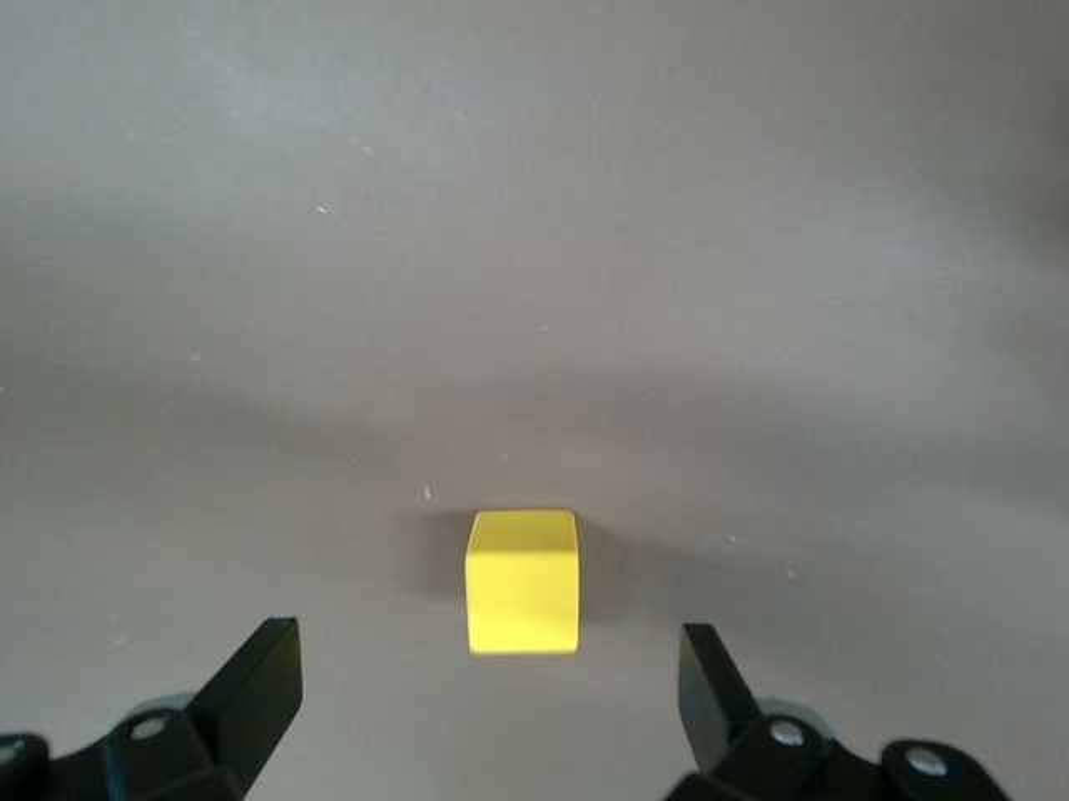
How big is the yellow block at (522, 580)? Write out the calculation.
Actual size ≈ 6.3 cm
Edges: (522, 511), (522, 651)
Apparent size = 651 − 511 = 140 px
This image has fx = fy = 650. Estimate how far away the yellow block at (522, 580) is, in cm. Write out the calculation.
Depth = focal length × actual size ÷ apparent size = 650 × 6.3 ÷ 140 = 29.2 cm
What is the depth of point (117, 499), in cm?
32.8
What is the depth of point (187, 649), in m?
0.348
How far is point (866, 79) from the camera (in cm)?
27.4
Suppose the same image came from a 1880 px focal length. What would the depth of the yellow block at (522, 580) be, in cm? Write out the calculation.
Depth = focal length × actual size ÷ apparent size = 1880 × 6.3 ÷ 140 = 84.6 cm
